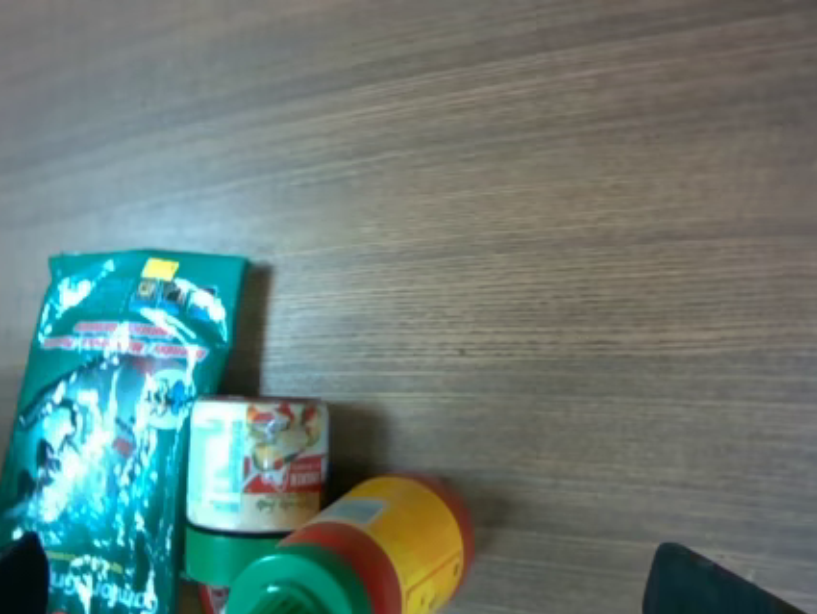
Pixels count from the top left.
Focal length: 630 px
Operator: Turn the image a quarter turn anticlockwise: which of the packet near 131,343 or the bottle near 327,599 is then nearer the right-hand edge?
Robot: The bottle.
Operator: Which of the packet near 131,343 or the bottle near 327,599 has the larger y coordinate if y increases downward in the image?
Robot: The bottle.
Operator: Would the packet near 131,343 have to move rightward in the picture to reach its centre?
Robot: Yes.
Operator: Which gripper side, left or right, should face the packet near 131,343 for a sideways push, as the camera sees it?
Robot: Left.
